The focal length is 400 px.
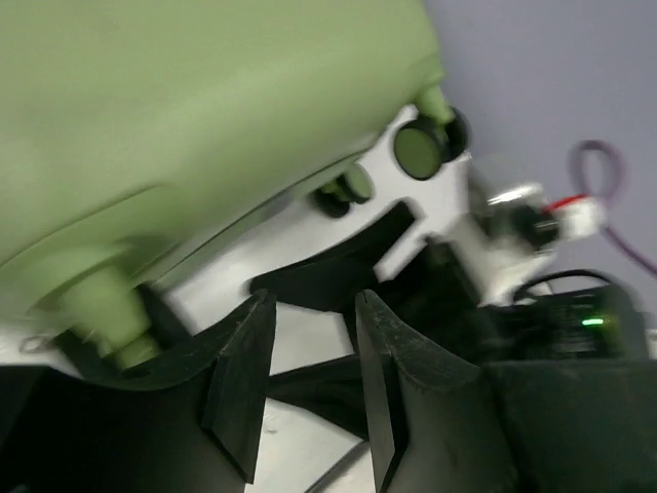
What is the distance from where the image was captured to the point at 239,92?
0.651ft

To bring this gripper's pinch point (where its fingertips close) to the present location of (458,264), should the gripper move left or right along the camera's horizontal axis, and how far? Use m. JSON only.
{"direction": "right", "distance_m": 0.079}

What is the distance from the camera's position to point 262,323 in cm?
11.6

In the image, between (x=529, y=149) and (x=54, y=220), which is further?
(x=529, y=149)

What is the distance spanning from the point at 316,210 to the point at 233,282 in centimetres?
14.7

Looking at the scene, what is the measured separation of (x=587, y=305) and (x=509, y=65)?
56.7cm

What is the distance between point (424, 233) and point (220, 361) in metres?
0.55

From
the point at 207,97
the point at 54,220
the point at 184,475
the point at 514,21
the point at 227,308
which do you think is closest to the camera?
the point at 184,475

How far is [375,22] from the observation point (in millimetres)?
269

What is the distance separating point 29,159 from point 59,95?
1.19 inches

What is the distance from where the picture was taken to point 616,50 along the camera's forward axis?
556 mm

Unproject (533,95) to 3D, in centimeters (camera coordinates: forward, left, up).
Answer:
(64.7, -32.8, 25.6)

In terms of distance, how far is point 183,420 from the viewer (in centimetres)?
5.4

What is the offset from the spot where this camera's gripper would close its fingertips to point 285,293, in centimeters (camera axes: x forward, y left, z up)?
(12.3, 2.5, -1.1)

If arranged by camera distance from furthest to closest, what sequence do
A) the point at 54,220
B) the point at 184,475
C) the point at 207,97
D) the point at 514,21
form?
the point at 514,21 > the point at 207,97 > the point at 54,220 > the point at 184,475

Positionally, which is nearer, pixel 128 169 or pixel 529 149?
pixel 128 169

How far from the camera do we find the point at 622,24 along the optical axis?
1.783ft

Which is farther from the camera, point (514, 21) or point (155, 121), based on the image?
point (514, 21)

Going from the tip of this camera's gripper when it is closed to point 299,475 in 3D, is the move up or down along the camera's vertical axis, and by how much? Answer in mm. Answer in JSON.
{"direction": "down", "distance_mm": 207}

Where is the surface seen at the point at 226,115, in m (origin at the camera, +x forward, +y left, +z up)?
(0.194, 0.051, 0.066)

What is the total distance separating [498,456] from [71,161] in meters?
0.18

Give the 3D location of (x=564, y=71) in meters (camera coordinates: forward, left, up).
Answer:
(0.608, -0.356, 0.277)

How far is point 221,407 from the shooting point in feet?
0.23

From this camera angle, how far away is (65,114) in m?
0.16

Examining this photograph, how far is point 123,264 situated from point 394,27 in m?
0.24

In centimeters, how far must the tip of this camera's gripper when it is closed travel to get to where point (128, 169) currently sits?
9.5

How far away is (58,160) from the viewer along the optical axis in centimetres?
15.4
